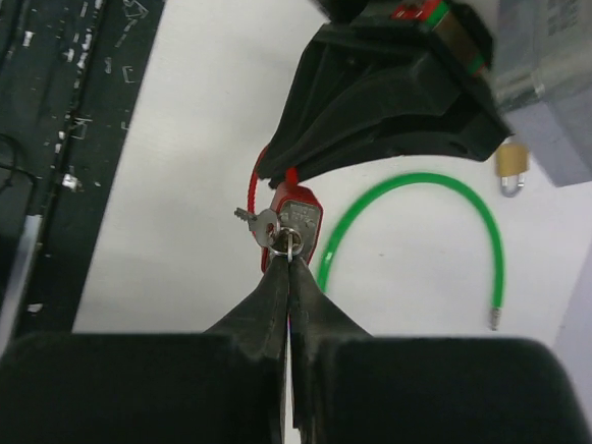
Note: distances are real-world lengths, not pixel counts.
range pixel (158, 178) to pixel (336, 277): 216 millimetres.
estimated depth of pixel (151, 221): 350 millimetres.
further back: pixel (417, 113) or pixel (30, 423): Pixel (417, 113).
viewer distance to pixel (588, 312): 621 millimetres.
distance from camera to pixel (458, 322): 543 millimetres.
